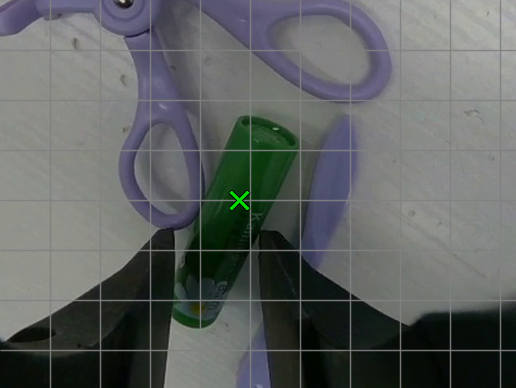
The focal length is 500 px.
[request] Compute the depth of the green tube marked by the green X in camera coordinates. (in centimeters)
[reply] 13.4 cm
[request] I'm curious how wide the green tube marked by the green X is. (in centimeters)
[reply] 1.8 cm
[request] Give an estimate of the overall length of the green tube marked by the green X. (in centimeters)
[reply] 6.6 cm
